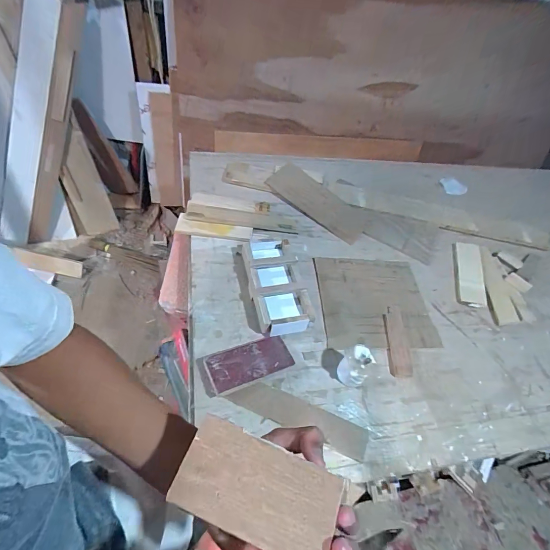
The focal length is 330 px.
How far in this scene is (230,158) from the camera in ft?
3.98

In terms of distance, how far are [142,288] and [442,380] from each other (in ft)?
4.56

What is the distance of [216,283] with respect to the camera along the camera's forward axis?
35.37 inches

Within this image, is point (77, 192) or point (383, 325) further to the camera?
point (77, 192)

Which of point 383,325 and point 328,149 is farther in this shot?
point 328,149

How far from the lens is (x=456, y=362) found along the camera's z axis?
84.9 cm

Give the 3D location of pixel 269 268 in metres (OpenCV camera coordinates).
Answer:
(-0.016, -0.017, 0.889)

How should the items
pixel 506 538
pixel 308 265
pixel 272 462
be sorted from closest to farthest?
1. pixel 272 462
2. pixel 308 265
3. pixel 506 538

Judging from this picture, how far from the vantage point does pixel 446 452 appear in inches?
27.86

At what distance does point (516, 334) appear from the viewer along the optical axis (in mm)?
936

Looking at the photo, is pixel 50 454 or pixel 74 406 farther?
pixel 74 406

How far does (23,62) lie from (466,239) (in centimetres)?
181.1

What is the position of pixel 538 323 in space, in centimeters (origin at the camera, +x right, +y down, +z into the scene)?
(77.8, 14.4, 96.8)

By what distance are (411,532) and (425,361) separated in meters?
0.67

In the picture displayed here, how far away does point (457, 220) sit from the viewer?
1177 millimetres

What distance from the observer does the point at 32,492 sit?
0.716 ft

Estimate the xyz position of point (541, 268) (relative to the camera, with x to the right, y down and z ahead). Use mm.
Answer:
(882, -21, 1085)

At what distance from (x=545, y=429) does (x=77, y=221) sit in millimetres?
2000

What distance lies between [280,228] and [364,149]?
1.05 m

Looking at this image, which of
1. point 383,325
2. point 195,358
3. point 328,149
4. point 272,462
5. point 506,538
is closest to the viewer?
point 272,462

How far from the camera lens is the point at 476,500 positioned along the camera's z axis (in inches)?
45.65

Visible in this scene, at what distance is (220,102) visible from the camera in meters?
1.47

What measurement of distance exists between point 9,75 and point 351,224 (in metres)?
1.48
